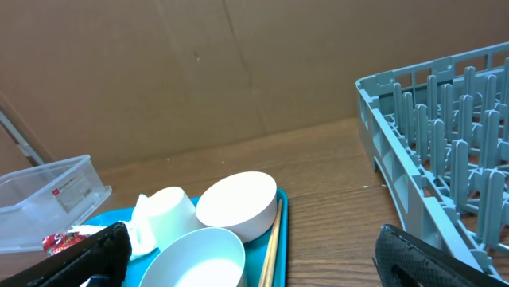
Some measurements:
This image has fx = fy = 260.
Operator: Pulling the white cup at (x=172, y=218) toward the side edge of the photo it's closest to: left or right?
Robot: left
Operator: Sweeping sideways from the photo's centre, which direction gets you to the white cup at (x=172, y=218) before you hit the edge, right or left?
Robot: left
